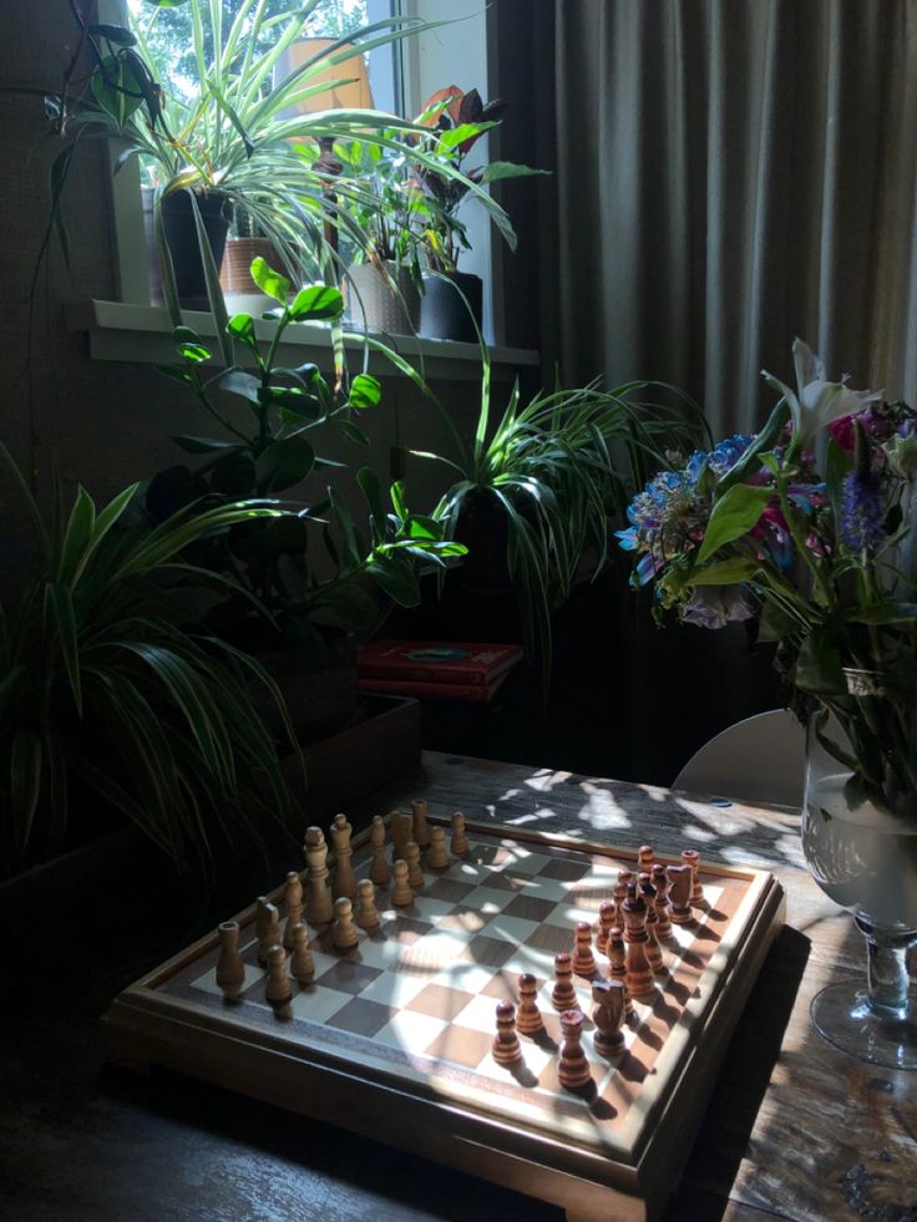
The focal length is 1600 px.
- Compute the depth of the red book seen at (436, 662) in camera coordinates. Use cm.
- ~205 centimetres.
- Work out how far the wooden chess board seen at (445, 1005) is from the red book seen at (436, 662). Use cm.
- ~80 centimetres.
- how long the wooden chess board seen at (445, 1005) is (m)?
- ~0.50 metres.
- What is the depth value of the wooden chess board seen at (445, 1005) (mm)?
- ~1295 millimetres.
